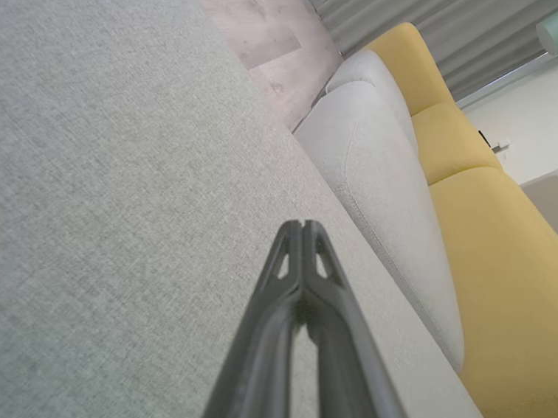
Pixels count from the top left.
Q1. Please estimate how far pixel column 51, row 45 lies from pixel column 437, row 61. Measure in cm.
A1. The distance is about 368.3 centimeters.

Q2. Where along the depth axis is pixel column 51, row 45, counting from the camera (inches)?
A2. 6.9 inches.

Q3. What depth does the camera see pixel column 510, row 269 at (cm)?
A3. I'd estimate 97.6 centimeters.

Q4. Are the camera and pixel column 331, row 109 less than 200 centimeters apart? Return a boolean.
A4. True

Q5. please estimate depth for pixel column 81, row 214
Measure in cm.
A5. Maybe 15.0 centimeters.

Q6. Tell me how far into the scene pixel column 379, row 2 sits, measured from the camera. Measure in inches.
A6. 122.8 inches from the camera.

